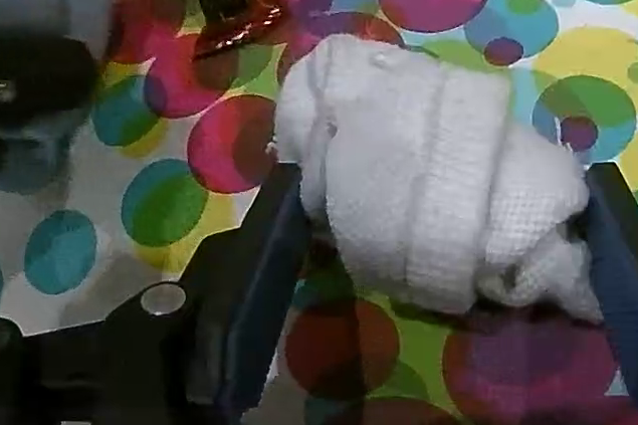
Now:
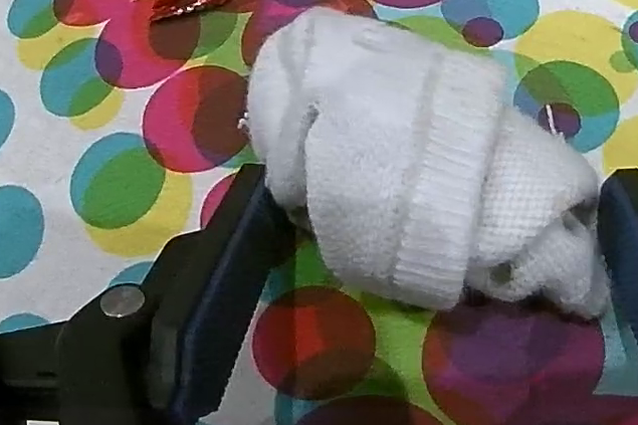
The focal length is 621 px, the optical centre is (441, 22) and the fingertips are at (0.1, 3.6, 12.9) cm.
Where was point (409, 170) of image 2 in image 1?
[419, 179]
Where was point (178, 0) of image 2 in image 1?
[218, 35]
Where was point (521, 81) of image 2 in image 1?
[540, 98]
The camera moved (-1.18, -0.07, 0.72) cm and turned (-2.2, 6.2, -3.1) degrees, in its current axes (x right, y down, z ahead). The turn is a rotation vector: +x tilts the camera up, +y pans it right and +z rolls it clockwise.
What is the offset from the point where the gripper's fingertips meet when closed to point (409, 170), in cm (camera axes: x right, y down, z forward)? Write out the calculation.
Same point in image 1: (419, 179)
Lens distortion: small
Corrected for the turn = (419, 179) rotated by (2.2, -6.2, 3.1) degrees = (344, 152)
Parallax in x = 344 - 409 = -65 px
Pixels from centre = 344 - 441 = -97 px
Depth = (focal length * move right - pixels from centre * move ahead) / parallax = (621 * (-1.18) - (-97) * 0.72) / (-65) = (-732.78 - (-69.84)) / (-65) = -662.94 / (-65) = 10.2 cm
Right of the camera = (x - centre x) * depth / focal length = (409 - 441) * 10.2 / 621 = -0.5 cm
Down from the camera = (y - centre y) * depth / focal length = (170 - 22) * 10.2 / 621 = 2.4 cm
From the fingertips = (right, down, depth) - fingertips = (-0.5, 2.4, 10.2) - (0.1, 3.6, 12.9) = (-0.6, -1.2, -2.7) cm
Would the fingertips close on that exact spot? no
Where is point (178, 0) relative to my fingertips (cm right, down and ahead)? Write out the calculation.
Same point in image 1: (218, 35)
Lens distortion: too large to triangulate
Depth ~ 15.3 cm
Right of the camera ~ -6.9 cm
Down from the camera ~ -0.6 cm
From the fingertips = (right, down, depth) - fingertips = (-6.9, -0.6, 15.3) - (0.1, 3.6, 12.9) = (-7.0, -4.2, 2.4) cm
Would the fingertips close on that exact spot? no
